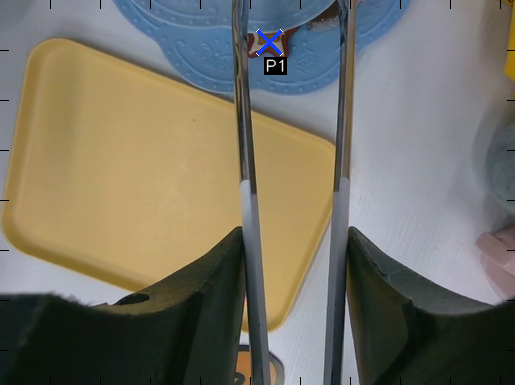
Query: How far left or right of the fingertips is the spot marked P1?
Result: That's 0.023 metres left.
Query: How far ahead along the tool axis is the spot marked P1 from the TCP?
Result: Around 0.205 metres forward.
